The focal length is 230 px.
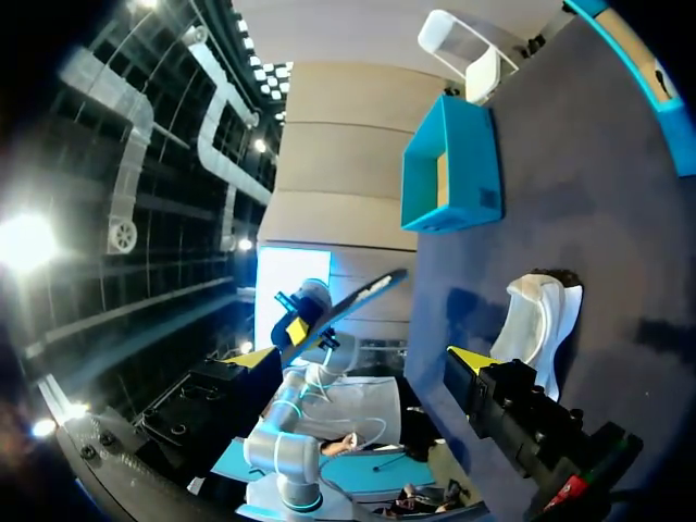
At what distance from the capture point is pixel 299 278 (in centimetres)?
190.7

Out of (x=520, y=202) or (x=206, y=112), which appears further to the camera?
(x=206, y=112)

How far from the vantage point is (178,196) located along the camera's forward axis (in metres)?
3.348

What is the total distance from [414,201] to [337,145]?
6.056 feet

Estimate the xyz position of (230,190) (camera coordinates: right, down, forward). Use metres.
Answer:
(-3.437, -1.972, 4.940)

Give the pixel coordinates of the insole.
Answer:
[371, 291]

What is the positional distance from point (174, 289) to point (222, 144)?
3.494 meters

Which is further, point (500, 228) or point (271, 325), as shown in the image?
point (271, 325)

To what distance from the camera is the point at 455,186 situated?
1.350 feet

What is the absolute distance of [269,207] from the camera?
6.940 feet

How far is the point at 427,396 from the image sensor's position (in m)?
0.726

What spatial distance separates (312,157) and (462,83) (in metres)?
1.660

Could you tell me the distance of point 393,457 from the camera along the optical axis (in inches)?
80.46

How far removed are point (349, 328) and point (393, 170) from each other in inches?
68.52

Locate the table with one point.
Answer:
(609,216)

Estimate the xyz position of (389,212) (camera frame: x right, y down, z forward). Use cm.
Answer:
(26.4, -55.5, 226.4)

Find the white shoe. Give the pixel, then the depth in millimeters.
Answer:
(534, 326), 277 millimeters

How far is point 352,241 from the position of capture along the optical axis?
6.714 ft

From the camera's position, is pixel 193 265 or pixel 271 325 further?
pixel 193 265

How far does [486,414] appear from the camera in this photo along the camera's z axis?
0.063m
